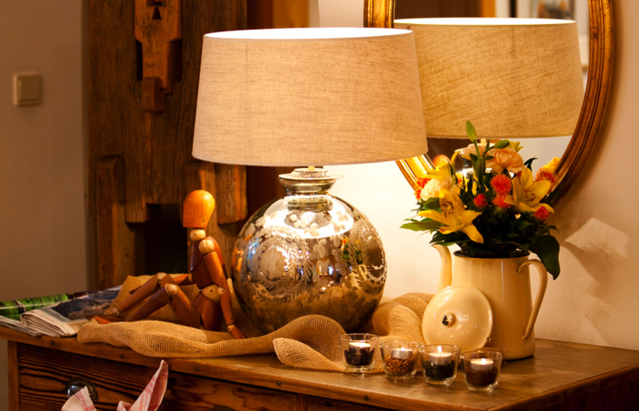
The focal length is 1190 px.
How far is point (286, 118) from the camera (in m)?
2.151
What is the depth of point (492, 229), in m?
2.241
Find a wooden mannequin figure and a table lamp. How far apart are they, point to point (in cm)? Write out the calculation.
Wooden mannequin figure: at (196, 275), depth ≈ 239.2 cm
Table lamp: at (311, 132), depth ≈ 214.9 cm
Difference in the image plane ≈ 35.8 cm
Depth difference = 239.2 - 214.9 = 24.3 cm
Total distance = √(difference in the image plane² + depth difference²) = √(35.8² + 24.3²) = 43.3 cm
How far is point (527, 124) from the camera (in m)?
2.391
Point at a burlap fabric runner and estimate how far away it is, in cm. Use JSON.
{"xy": [284, 340], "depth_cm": 218.5}
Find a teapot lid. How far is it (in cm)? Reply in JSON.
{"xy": [458, 318], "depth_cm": 220.7}
